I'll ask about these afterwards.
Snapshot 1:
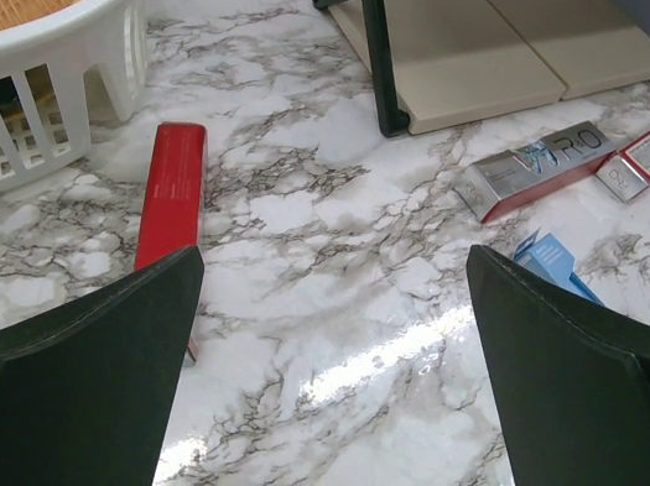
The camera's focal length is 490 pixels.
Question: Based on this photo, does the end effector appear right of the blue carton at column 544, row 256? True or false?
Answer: False

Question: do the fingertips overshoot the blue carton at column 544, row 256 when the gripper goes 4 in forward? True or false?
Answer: False

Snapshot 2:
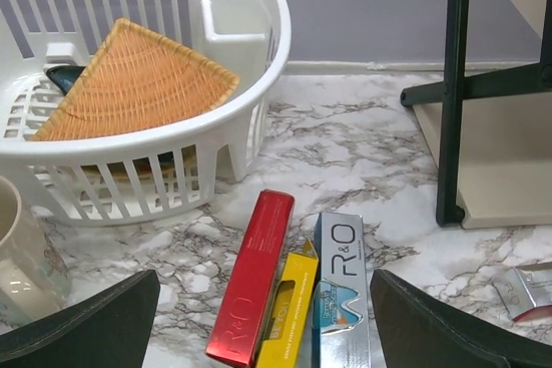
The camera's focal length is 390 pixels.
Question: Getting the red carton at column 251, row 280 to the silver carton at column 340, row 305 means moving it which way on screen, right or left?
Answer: Right

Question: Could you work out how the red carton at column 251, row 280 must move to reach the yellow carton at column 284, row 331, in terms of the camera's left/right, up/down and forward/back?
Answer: 1.2 in right, 1.8 in down and 0.6 in back

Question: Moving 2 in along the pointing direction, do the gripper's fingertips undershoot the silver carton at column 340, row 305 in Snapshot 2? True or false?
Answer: True

